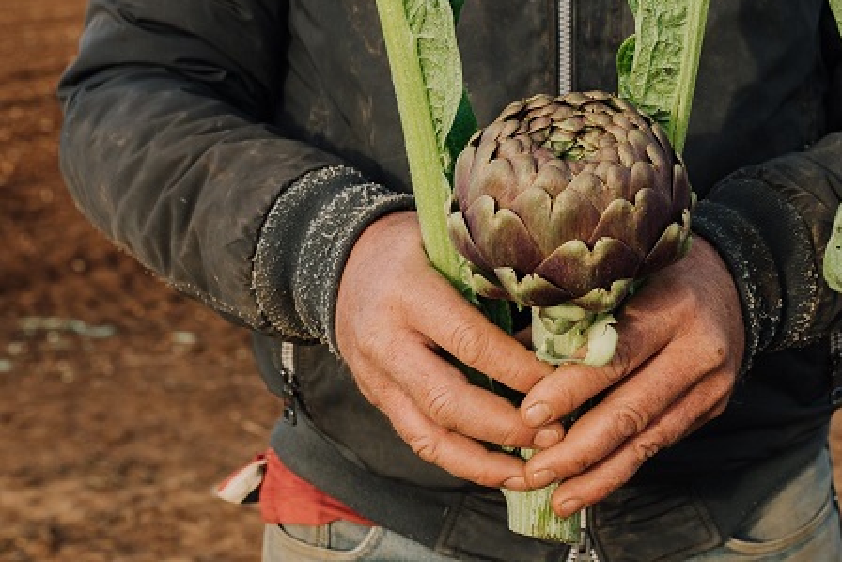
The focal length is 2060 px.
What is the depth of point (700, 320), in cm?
82.8
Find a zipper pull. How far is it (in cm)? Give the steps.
Location: (288, 382)
Endpoints: (286, 341), (292, 425)
Span in the image = √((292 − 286)² + (425 − 341)²) = 84 px
True span ≈ 4.3 cm
Depth = focal length × true span ÷ span in the image = 2060 × 4.3 ÷ 84 = 105.5 cm
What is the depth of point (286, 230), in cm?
91.3
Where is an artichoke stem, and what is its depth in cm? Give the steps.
Location: (540, 514)
Endpoints: (502, 489), (577, 542)
Span in the image = √((577 − 502)² + (542 − 489)²) = 92 px
True span ≈ 3.8 cm
Depth = focal length × true span ÷ span in the image = 2060 × 3.8 ÷ 92 = 85.1 cm
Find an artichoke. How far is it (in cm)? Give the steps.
Location: (570, 215)
Endpoints: (551, 361), (583, 93)
Span in the image = √((583 − 551)² + (361 − 93)²) = 270 px
True span ≈ 10.3 cm
Depth = focal length × true span ÷ span in the image = 2060 × 10.3 ÷ 270 = 78.6 cm
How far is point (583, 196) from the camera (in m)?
0.769
